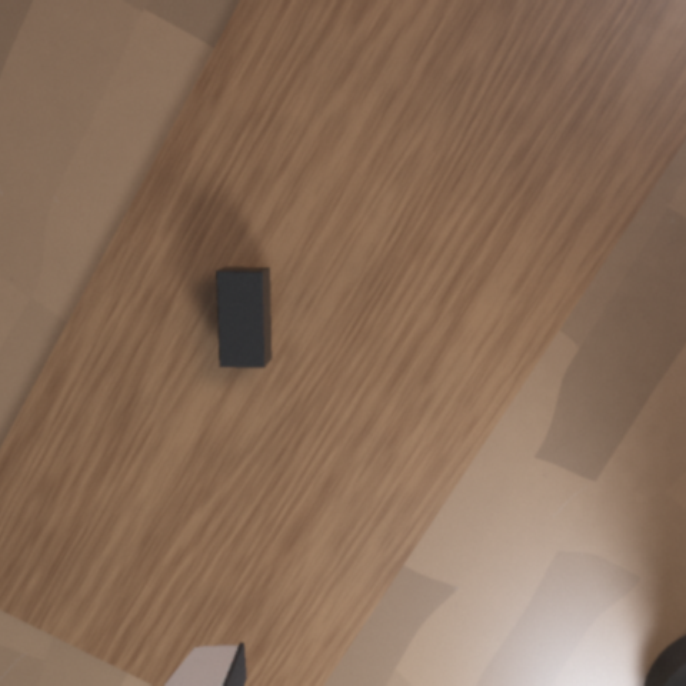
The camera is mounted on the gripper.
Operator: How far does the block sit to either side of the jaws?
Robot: 101 millimetres to the left
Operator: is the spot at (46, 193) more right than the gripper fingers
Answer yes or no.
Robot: no
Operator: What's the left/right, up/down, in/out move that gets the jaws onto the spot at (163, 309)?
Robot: 149 millimetres to the left, 12 millimetres up, 274 millimetres forward
